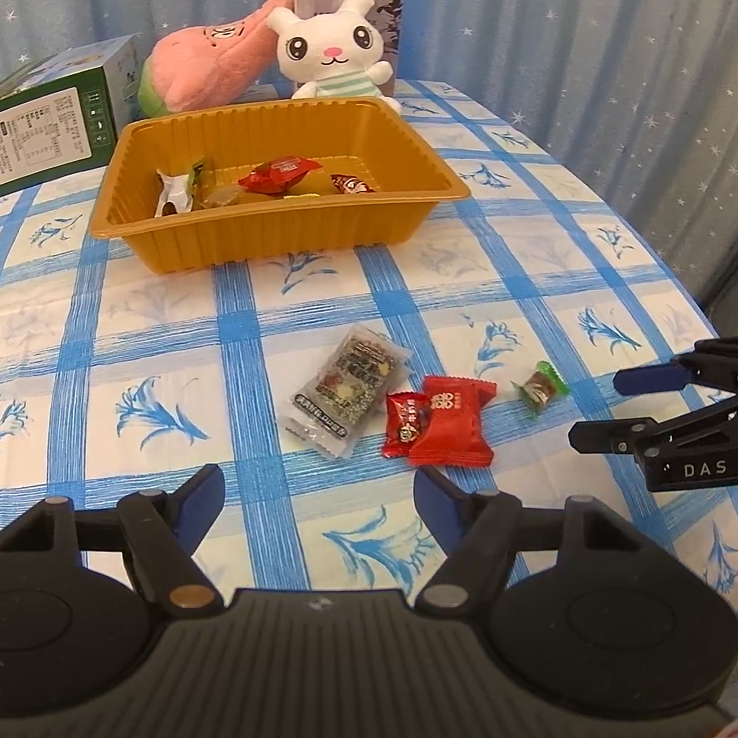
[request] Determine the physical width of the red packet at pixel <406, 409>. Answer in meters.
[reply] 0.022 meters.
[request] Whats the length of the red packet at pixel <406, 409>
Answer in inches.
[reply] 1.4 inches.
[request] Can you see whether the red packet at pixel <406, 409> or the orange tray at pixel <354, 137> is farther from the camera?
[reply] The orange tray.
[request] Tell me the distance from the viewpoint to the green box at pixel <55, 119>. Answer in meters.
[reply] 0.360 meters.
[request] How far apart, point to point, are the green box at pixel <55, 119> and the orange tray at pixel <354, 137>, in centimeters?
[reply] 34.2 centimeters.
